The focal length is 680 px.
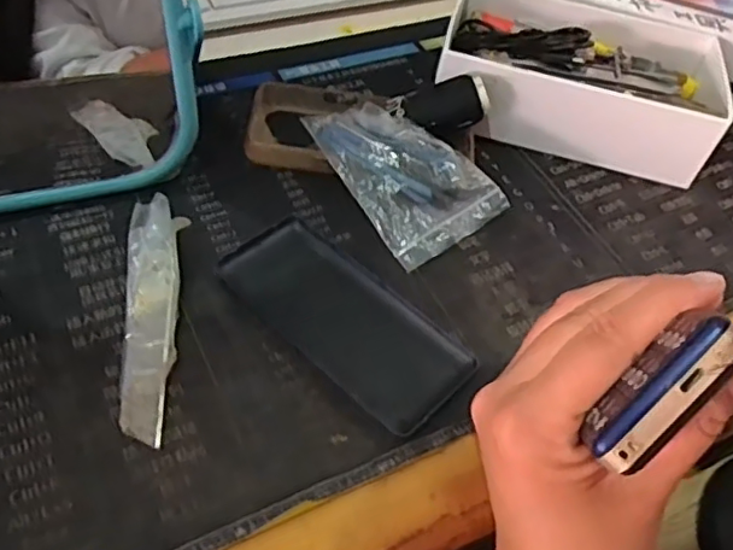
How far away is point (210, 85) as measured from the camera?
43.9 centimetres

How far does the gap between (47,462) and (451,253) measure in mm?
215

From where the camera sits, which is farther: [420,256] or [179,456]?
[420,256]

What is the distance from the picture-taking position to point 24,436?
0.28 metres

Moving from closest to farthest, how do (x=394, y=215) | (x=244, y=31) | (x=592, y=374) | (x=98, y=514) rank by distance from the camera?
(x=592, y=374) → (x=98, y=514) → (x=394, y=215) → (x=244, y=31)

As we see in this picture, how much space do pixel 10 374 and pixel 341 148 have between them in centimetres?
19.6

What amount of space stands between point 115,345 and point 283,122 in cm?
18.0

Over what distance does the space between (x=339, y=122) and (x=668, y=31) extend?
0.776 feet

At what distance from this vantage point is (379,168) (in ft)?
1.22

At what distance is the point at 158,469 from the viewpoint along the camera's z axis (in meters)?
0.28

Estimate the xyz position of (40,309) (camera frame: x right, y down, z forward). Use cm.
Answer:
(-15.3, 1.6, 32.0)

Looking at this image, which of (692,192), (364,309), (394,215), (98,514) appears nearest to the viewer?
(98,514)

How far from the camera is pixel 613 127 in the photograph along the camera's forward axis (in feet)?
1.34

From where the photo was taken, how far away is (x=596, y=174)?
0.42 metres

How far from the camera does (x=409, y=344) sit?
1.038ft

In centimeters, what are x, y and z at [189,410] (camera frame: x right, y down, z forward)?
(-7.6, 5.8, 29.3)

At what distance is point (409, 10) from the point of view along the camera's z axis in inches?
20.05

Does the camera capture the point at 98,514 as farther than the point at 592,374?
Yes

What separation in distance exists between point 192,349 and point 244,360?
0.080ft

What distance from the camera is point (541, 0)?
18.10 inches

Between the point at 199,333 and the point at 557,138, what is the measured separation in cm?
24.9

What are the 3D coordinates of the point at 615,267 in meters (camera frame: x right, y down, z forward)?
(0.138, -0.004, 0.377)

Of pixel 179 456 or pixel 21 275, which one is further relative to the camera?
pixel 21 275
